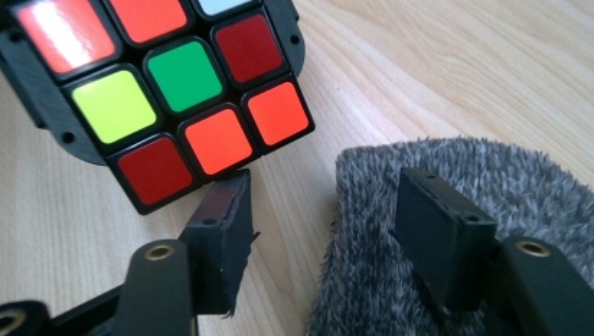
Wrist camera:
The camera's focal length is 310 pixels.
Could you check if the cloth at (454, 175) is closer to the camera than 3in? No
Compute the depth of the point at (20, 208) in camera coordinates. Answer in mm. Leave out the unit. 146
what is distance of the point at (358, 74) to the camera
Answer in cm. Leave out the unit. 19.8
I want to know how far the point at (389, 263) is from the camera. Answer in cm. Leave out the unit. 9.9
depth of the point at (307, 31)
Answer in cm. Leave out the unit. 22.0
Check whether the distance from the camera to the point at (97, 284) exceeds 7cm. Yes
